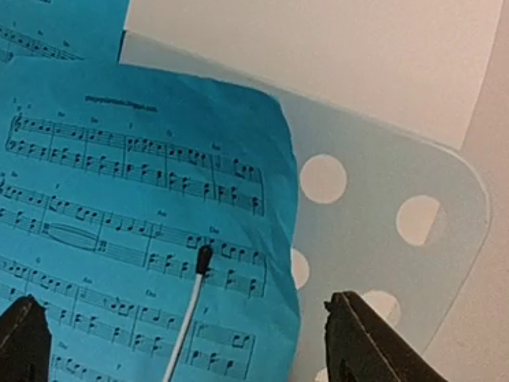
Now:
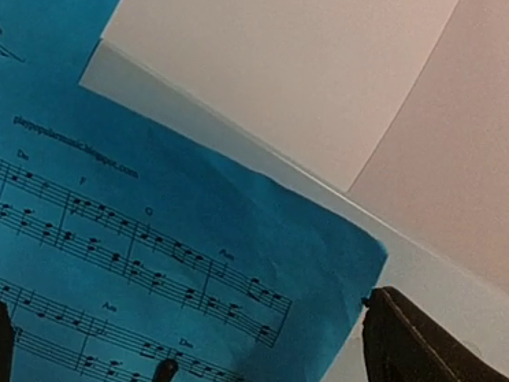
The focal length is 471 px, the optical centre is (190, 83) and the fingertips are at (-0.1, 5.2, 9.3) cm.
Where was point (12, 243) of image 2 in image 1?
[96, 181]
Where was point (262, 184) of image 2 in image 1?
[209, 84]
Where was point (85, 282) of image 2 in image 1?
[143, 198]
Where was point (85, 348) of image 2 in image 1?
[149, 248]
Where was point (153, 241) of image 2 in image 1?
[177, 154]
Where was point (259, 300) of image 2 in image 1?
[244, 177]
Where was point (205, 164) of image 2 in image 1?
[183, 85]
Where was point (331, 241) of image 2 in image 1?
[255, 108]
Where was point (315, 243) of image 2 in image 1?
[249, 113]
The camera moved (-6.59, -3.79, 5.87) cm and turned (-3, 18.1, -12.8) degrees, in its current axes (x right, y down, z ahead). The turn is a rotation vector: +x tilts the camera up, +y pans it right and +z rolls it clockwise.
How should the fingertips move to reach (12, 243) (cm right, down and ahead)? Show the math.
Same point in image 1: (96, 181)
Lens distortion: too large to triangulate
Depth ≈ 15.4 cm
Right of the camera ≈ -6.3 cm
Down from the camera ≈ 5.7 cm
From the fingertips = (right, down, depth) - fingertips = (-6.3, 5.7, 15.4) - (-0.1, 5.2, 9.3) = (-6.2, 0.5, 6.1) cm
Would closing now pinch that exact spot? no
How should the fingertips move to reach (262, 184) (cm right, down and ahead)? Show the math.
Same point in image 1: (209, 84)
Lens distortion: small
Corrected for the turn = (209, 84) rotated by (3, -18.1, 12.8) degrees = (60, 46)
Parallax in x = 60 - 262 = -202 px
Pixels from centre = 60 - 190 = -130 px
Depth = (focal length · move right - pixels from centre · move ahead) / parallax = (471 · (-6.59) - (-130) · 5.87) / (-202) = (-3103.89 - (-763.1)) / (-202) = -2340.79 / (-202) = 11.6 cm
Right of the camera = (x - centre x) · depth / focal length = (262 - 190) · 11.6 / 471 = 1.8 cm
Down from the camera = (y - centre y) · depth / focal length = (184 - 83) · 11.6 / 471 = 2.5 cm
From the fingertips = (right, down, depth) - fingertips = (1.8, 2.5, 11.6) - (-0.1, 5.2, 9.3) = (1.9, -2.7, 2.3) cm
Would closing now pinch that exact spot? no
